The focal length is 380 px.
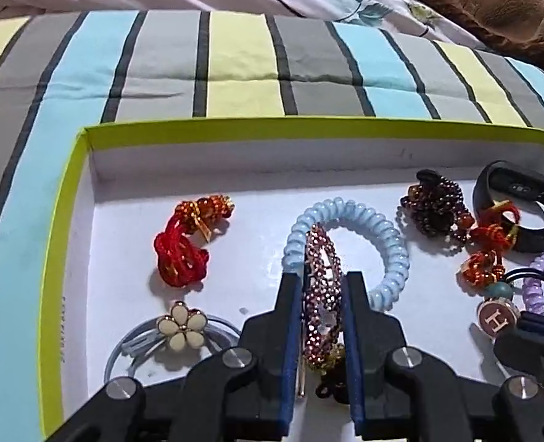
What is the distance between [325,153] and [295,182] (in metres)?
0.020

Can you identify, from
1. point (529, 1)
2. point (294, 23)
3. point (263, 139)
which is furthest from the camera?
point (529, 1)

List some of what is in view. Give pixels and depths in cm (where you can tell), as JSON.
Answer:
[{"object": "striped cover", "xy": [238, 65], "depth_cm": 22.3}, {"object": "flower tie", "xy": [182, 327]}, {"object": "blue coil tie", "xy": [380, 237]}, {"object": "pink rhinestone hair clip", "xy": [321, 291], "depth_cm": 12.2}]

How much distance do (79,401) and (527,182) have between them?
246mm

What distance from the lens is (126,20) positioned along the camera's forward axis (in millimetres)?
245

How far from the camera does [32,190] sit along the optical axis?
15.7 cm

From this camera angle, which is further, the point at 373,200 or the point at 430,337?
the point at 373,200

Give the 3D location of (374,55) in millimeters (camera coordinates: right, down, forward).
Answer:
(75, -123, 257)

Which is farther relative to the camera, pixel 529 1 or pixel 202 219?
pixel 529 1

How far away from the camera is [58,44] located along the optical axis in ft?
0.714

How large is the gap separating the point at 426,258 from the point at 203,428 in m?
0.134

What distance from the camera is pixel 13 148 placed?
0.550 ft

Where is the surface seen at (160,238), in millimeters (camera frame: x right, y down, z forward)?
(-41, 7, 135)

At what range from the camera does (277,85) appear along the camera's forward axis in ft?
0.723

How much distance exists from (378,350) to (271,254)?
8.0 centimetres

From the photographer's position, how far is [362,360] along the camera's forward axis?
0.261 ft

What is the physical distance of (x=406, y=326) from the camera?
0.145m

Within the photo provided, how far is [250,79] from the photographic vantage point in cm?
22.0
